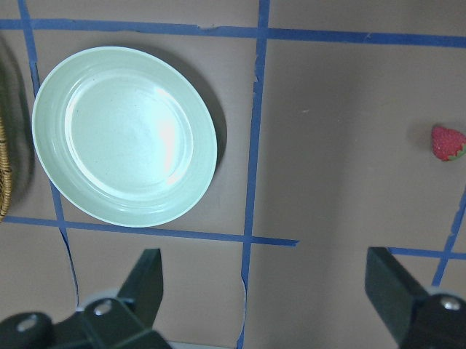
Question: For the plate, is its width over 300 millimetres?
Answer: no

